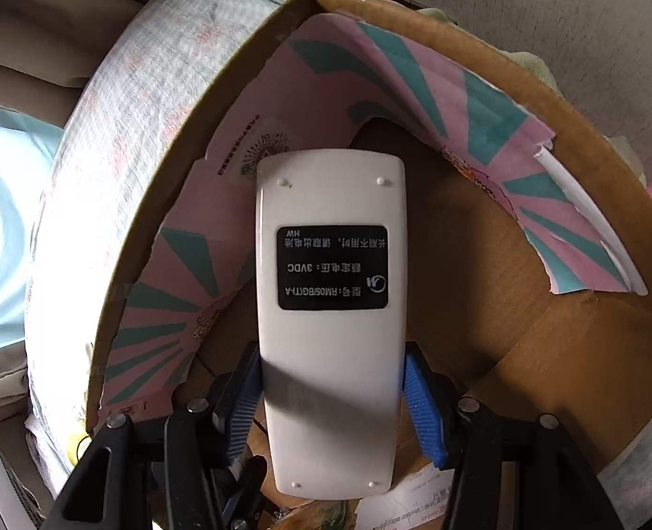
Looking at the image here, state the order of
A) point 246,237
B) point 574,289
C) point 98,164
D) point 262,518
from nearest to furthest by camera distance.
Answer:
point 574,289 < point 246,237 < point 262,518 < point 98,164

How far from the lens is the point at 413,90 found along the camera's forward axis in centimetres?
8.8

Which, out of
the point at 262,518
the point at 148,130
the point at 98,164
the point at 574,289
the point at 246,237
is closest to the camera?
the point at 574,289

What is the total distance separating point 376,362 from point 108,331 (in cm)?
12.7

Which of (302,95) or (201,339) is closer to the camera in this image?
(302,95)

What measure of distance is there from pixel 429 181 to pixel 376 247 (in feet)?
0.210

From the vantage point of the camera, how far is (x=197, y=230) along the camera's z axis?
0.355 feet

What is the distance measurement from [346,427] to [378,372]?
2.7cm

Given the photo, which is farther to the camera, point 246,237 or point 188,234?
point 246,237

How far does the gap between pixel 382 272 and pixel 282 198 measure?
4.5 cm

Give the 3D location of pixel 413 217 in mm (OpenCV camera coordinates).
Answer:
(45, -25, 145)

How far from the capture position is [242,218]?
0.124 m

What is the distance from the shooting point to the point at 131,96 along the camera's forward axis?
249mm

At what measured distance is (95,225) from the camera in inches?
10.84

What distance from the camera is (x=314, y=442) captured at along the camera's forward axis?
104 millimetres

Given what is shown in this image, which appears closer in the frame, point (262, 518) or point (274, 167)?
point (274, 167)

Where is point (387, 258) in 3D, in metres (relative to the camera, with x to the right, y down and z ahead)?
(0.022, -0.002, 0.101)

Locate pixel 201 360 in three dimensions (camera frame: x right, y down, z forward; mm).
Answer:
(-99, 75, 205)

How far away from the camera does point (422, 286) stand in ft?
0.478

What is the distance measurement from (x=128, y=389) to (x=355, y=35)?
234 mm

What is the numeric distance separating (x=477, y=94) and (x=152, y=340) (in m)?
0.188

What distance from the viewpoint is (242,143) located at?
94 millimetres

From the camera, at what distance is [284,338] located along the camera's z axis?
10.3 cm
